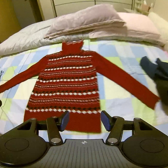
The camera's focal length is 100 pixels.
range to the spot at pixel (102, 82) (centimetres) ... 53.0
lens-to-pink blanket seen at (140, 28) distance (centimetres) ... 66.8
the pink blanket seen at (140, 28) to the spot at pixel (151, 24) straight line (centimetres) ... 21.3
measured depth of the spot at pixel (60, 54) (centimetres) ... 71.1
